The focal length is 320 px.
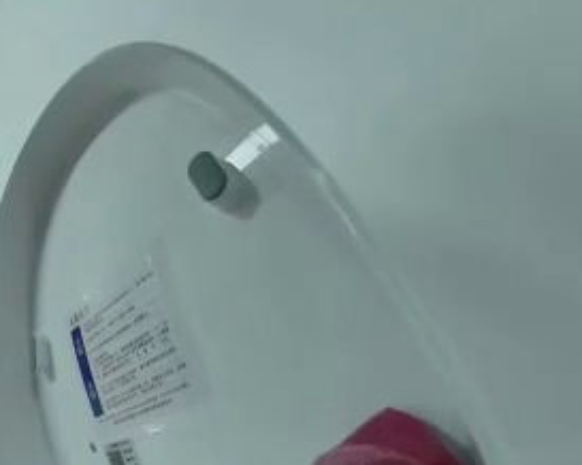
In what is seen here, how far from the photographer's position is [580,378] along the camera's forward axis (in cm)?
12.5

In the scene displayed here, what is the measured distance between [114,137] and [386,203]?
22.7 centimetres

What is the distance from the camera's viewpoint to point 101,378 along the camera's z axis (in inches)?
9.04

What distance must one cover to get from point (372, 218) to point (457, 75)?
12.3 centimetres

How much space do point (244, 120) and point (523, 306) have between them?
0.660 feet

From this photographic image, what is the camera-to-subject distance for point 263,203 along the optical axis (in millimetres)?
182

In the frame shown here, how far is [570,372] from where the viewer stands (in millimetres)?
129

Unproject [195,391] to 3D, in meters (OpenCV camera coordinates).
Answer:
(-0.063, 0.095, 0.183)

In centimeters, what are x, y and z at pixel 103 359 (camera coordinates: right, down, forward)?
(-15.4, 9.2, 23.1)

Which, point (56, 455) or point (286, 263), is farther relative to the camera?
point (56, 455)

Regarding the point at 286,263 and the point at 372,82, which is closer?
the point at 286,263

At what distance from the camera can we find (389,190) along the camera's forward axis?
8.01 inches

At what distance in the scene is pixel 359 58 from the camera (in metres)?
0.236

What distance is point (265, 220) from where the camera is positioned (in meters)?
0.179

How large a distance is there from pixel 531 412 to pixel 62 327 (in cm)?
37.7

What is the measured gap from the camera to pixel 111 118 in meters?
0.274

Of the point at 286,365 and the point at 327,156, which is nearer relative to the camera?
the point at 286,365

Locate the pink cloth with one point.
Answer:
(395, 449)
